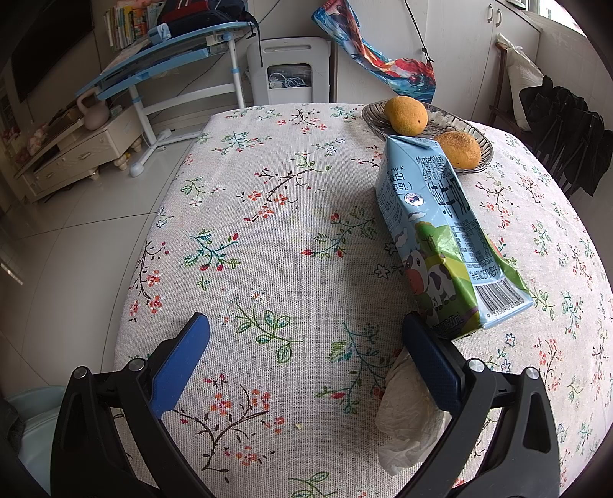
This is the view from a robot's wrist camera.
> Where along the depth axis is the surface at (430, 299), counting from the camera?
Around 96 mm
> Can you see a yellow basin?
No
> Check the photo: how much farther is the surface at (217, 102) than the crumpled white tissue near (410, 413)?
Around 1010 mm
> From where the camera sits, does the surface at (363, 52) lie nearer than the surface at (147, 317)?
No
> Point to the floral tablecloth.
(268, 237)
